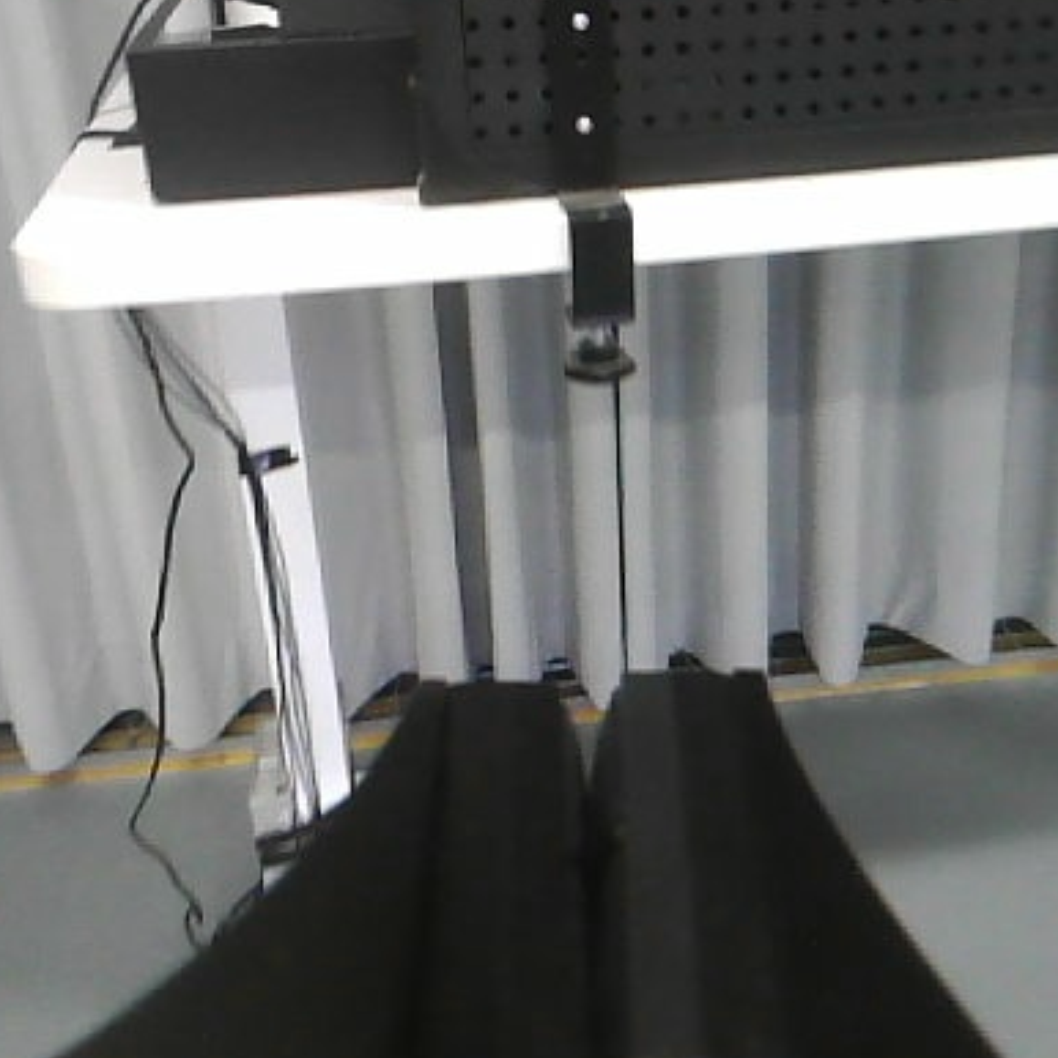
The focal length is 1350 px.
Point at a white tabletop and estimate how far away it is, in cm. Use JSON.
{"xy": [977, 190], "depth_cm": 64.9}
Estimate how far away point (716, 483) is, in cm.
152.1
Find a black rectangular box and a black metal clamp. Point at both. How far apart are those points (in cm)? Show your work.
Black rectangular box: at (264, 89), depth ≈ 63.2 cm
Black metal clamp: at (601, 280), depth ≈ 62.5 cm
Gap in the image plane ≈ 18.1 cm
Depth gap = 63.2 − 62.5 = 0.7 cm
Straight-line distance = √(gap in the image plane² + depth gap²) = √(18.1² + 0.7²) = 18.1 cm
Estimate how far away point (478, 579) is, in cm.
153.8
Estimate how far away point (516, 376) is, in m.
1.423
